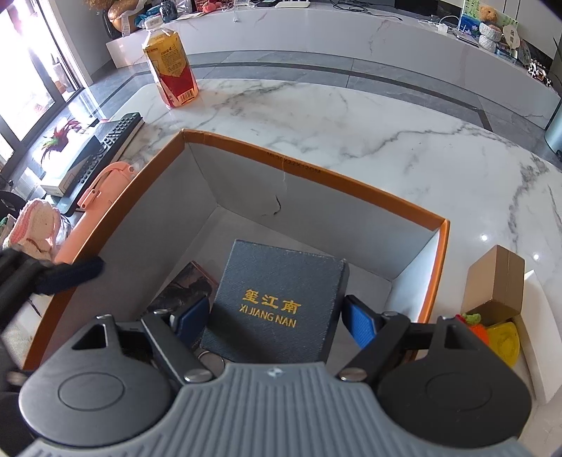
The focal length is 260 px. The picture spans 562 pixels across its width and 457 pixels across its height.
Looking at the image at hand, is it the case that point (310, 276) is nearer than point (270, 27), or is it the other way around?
point (310, 276)

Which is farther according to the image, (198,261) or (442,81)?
(442,81)

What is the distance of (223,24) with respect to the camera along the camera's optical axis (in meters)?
1.24

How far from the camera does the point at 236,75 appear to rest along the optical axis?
4.042 feet

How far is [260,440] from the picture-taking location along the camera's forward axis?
0.04 m

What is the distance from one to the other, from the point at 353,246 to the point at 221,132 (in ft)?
0.87

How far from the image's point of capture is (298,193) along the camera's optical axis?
0.618 feet

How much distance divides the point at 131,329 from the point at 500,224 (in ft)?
1.27

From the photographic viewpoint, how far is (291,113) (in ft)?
1.21

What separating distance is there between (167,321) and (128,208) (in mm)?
125

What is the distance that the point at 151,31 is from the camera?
29.1cm

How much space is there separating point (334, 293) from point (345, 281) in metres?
0.01

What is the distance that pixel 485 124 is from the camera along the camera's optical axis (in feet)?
3.03

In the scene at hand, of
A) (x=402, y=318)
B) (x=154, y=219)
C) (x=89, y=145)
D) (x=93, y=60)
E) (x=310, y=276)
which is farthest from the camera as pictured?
(x=93, y=60)

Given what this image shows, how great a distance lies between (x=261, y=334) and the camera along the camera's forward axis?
0.12 meters

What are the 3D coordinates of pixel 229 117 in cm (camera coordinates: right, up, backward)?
(-7.5, 18.4, -37.9)

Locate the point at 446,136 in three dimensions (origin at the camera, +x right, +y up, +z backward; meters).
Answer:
(0.264, 0.155, -0.328)

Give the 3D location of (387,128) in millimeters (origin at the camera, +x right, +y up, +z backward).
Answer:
(162, 158, -342)

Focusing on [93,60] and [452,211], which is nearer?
[452,211]

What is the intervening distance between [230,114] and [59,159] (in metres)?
0.32

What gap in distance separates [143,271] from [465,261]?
329 mm

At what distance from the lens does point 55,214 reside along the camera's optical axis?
27.3 centimetres

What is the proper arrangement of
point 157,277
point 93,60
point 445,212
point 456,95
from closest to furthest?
point 157,277, point 445,212, point 456,95, point 93,60
